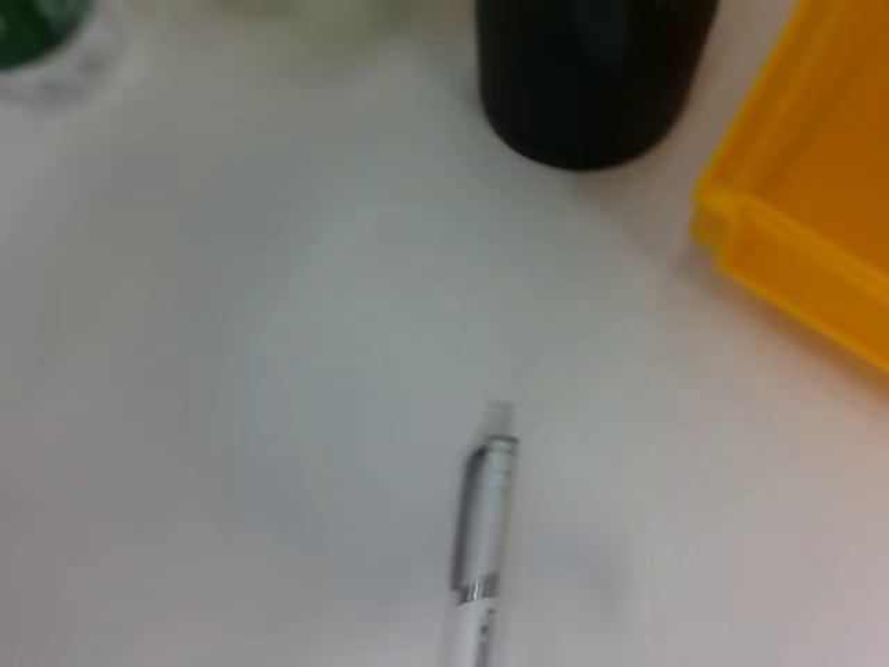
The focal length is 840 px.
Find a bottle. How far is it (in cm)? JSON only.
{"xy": [585, 77], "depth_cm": 26.0}
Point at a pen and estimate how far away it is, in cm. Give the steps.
Pixel: (486, 482)
Opposite edges: (457, 533), (503, 539)
Size in pixels = sqrt((503 - 457)**2 + (539 - 533)**2) = 46 px
Real size ~ 1.4 cm
Depth = focal length * real size / size in pixels = 840 * 1.4 / 46 = 25.6 cm
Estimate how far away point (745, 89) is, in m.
0.313
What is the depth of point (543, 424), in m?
0.276
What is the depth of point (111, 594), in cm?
26.8
